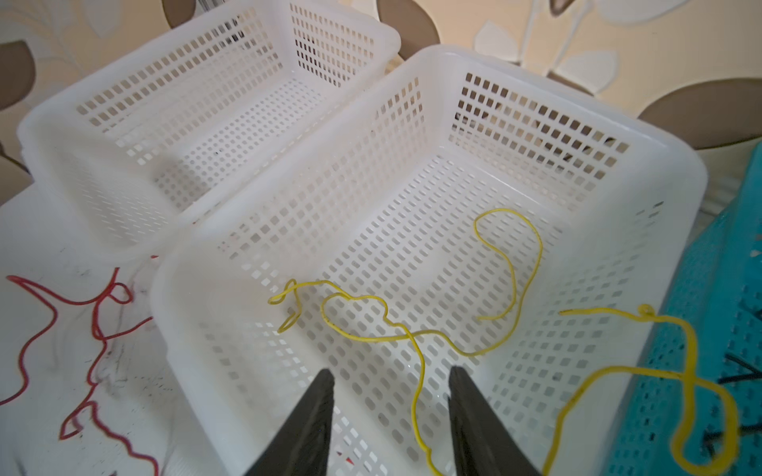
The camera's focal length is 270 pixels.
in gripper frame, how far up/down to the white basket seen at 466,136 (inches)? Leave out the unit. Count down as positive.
-1.5
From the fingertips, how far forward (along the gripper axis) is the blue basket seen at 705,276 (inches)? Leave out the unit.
4.0
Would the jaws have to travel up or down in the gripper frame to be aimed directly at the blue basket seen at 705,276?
down
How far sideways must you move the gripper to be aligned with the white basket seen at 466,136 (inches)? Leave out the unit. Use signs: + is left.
-3.8
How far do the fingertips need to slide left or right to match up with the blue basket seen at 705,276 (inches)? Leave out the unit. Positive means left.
-9.5
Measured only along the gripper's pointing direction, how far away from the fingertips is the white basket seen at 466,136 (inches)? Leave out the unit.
10.7
